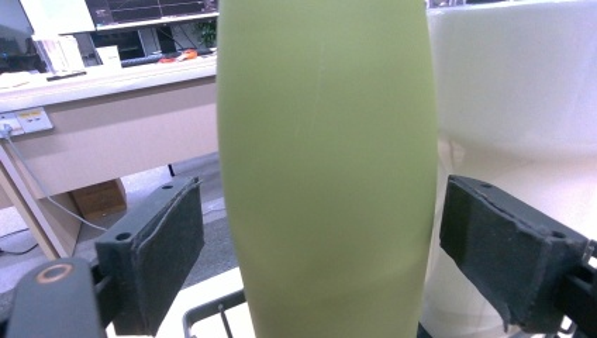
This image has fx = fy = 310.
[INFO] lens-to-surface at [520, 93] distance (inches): 4.0
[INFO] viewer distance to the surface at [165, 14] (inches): 58.7
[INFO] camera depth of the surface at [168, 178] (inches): 79.4
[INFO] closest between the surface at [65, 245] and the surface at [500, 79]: surface at [500, 79]
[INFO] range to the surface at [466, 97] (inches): 4.4
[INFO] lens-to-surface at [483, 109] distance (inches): 4.3
